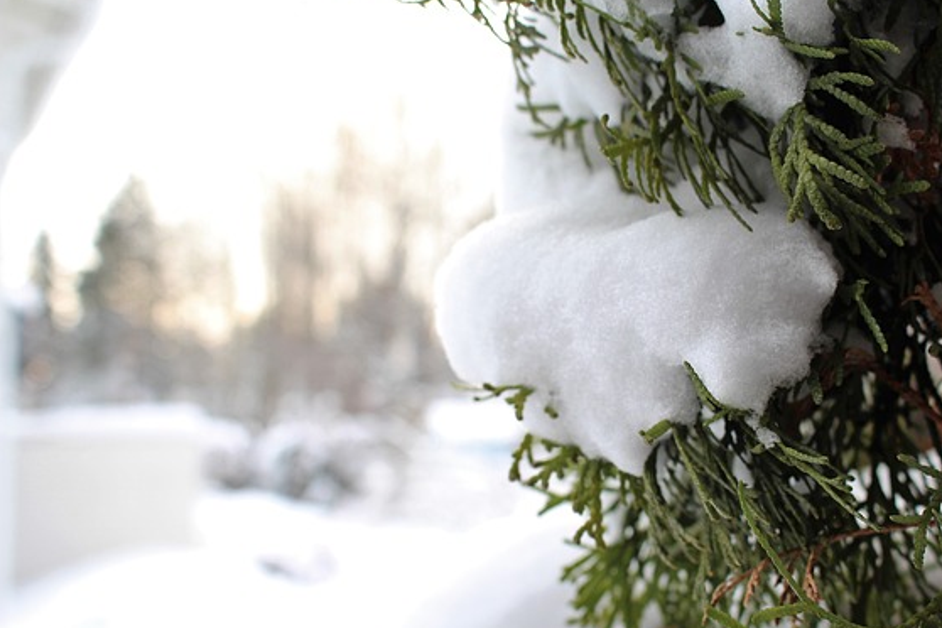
Question: Report the longest visible dimension of the snow clump @ (632, 314).
Answer: My estimate is 14.0cm.

Question: camera to the snow clump @ (632, 314) distance pls
Answer: Around 42.7cm.

